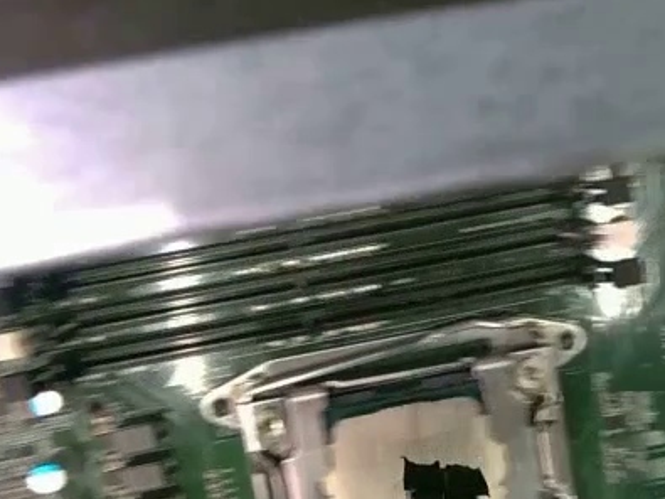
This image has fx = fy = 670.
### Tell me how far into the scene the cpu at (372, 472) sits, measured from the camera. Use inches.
7.0

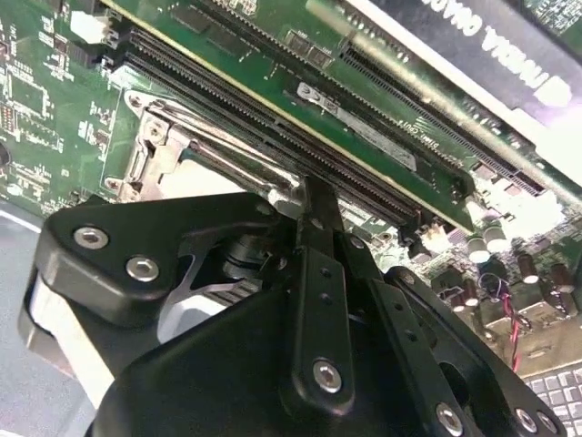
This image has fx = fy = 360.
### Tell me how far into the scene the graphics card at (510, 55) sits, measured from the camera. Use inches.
1.9

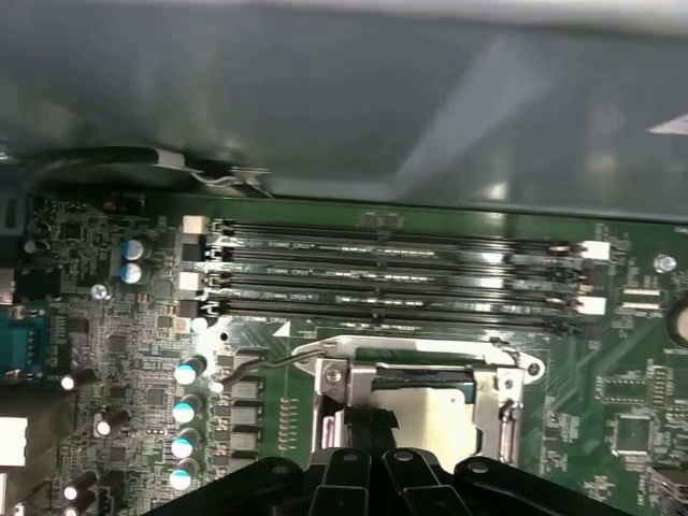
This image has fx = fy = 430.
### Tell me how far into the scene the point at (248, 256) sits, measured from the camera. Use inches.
6.7

